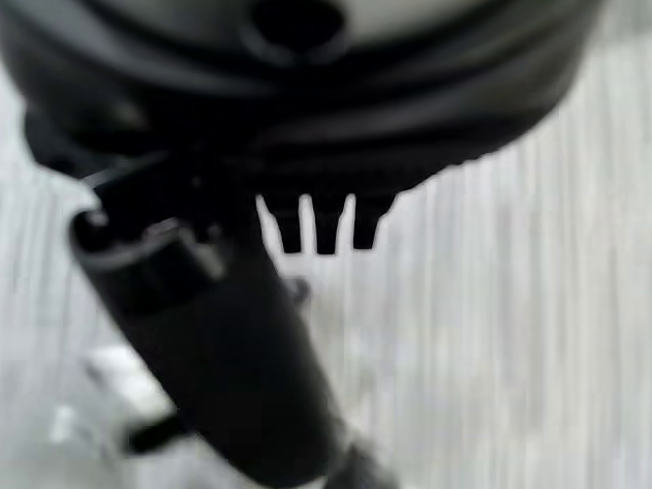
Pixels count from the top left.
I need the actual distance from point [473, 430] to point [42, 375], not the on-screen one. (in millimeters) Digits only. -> 821
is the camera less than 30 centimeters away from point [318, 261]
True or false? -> False
